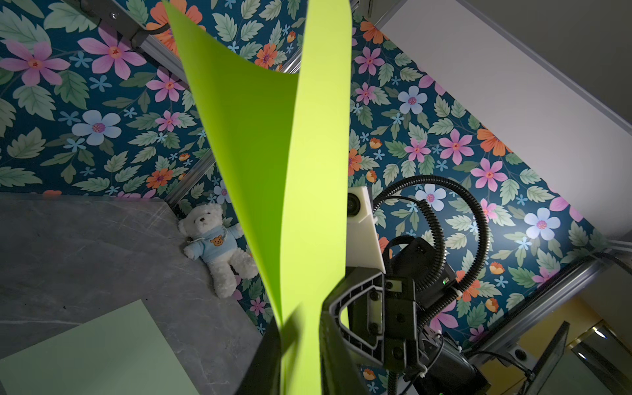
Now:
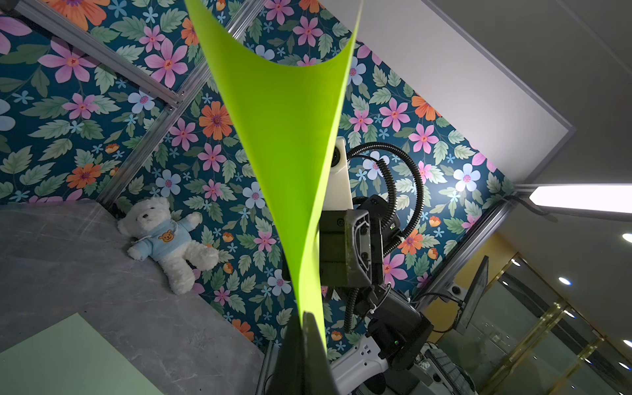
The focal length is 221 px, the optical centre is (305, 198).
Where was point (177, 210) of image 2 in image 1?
[228, 218]
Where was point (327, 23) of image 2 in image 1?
[389, 53]
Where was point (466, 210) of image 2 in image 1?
[539, 261]
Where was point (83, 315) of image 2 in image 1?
[144, 302]
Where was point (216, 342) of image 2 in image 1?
[249, 352]
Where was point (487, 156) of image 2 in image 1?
[571, 202]
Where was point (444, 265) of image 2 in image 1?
[505, 321]
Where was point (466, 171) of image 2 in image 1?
[542, 216]
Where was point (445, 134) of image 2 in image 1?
[517, 172]
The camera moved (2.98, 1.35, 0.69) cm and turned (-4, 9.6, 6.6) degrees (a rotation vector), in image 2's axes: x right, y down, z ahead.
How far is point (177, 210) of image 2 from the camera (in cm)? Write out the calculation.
In image 1: (228, 218)
Lens distortion: small
With the camera's turn undone = (228, 218) rotated by (4, -9.6, -6.6) degrees = (186, 215)
Shift in x = 186 - 177 = 9 px, too small to triangulate
Depth: about 78.2 cm
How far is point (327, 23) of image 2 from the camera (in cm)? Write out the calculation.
In image 1: (389, 53)
Lens distortion: small, but non-square pixels can throw off triangulation
Depth: about 72.4 cm
